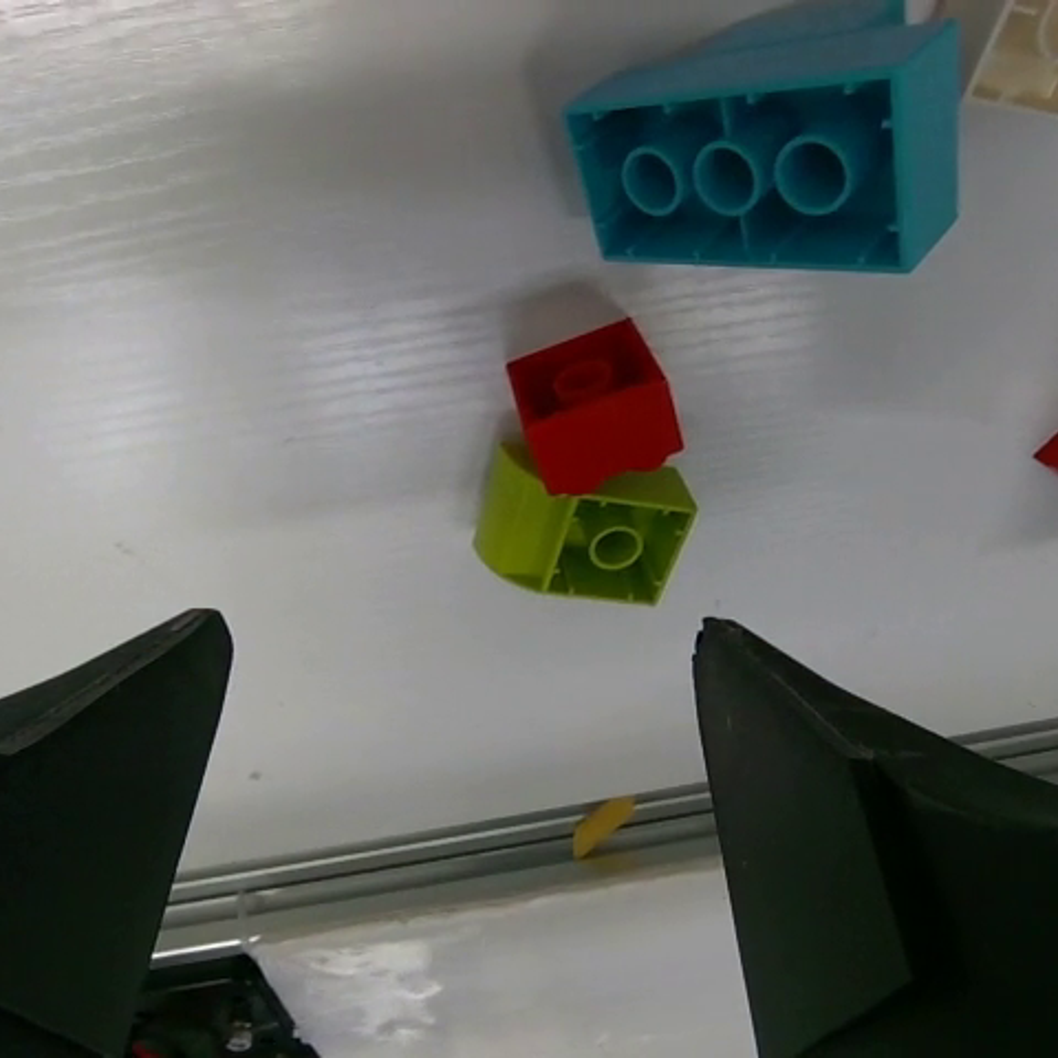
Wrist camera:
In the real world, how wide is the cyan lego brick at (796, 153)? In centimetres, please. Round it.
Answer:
about 4 centimetres
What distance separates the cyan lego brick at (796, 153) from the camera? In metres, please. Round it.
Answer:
about 0.14 metres
